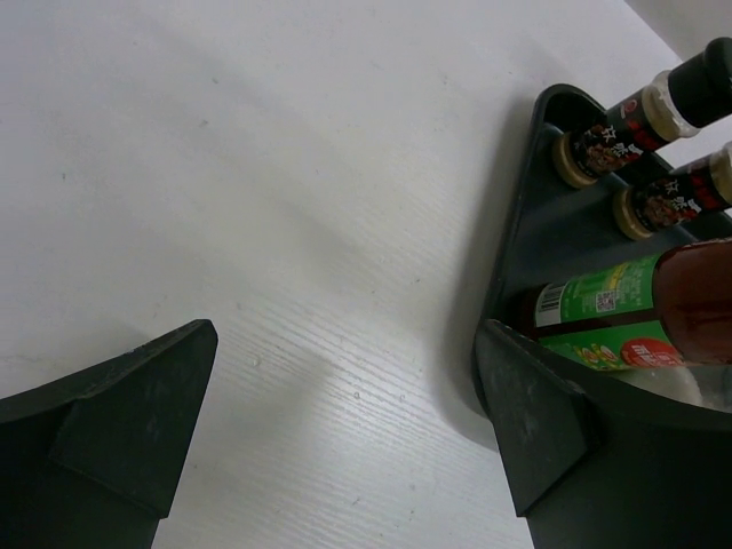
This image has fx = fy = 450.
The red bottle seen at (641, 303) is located 13.7 cm from the end effector's fingertips.
